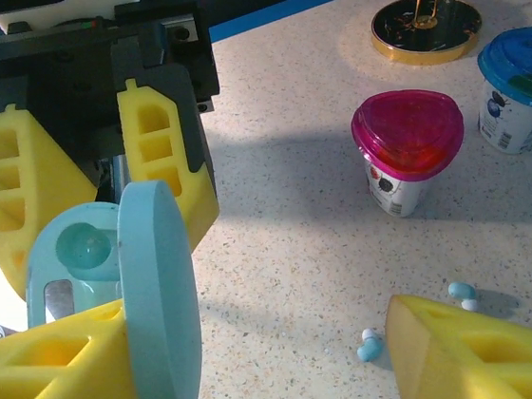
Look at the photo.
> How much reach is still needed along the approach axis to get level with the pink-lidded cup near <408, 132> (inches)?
9.4 inches
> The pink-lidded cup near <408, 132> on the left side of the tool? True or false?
false
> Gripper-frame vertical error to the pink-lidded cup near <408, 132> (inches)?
1.4 inches down
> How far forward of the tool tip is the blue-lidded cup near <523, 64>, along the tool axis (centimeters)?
28.9 centimeters
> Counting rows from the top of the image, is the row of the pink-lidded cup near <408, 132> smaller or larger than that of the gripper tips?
smaller
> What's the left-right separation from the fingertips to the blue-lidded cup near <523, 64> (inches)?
9.4 inches to the right
